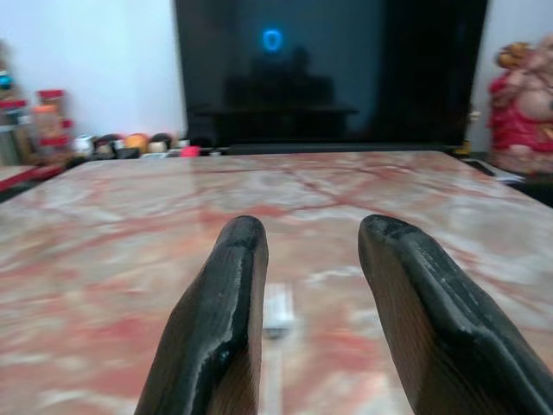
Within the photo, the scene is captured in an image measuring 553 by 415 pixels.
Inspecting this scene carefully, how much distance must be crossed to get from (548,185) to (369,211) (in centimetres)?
91.8

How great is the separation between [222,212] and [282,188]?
0.458 ft

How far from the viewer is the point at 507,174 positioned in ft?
3.66

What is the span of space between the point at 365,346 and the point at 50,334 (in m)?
0.26

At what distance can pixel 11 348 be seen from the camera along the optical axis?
274 mm

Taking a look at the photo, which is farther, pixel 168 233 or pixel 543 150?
pixel 543 150

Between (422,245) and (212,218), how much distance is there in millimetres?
439

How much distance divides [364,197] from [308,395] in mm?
376

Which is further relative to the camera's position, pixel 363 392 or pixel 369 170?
pixel 369 170

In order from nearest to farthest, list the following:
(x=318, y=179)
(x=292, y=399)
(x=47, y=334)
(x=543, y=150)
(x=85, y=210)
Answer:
(x=292, y=399) < (x=47, y=334) < (x=85, y=210) < (x=318, y=179) < (x=543, y=150)

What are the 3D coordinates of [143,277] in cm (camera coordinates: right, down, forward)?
(-13.9, 7.6, 36.0)

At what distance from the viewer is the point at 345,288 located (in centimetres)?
33.3

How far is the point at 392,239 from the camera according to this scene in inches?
3.08

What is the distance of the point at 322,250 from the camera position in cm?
40.4

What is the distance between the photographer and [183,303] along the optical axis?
0.213ft

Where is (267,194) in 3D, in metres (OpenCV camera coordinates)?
(-0.016, -0.016, 0.579)

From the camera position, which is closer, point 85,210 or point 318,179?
point 85,210

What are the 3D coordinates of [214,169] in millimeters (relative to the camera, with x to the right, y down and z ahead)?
(-143, -79, 793)

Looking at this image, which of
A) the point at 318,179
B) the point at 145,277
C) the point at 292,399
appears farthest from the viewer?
the point at 318,179

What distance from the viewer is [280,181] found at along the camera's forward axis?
0.66 m

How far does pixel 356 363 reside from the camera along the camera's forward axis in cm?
25.0

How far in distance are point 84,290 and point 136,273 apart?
5.0 cm

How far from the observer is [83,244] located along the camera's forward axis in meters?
0.44
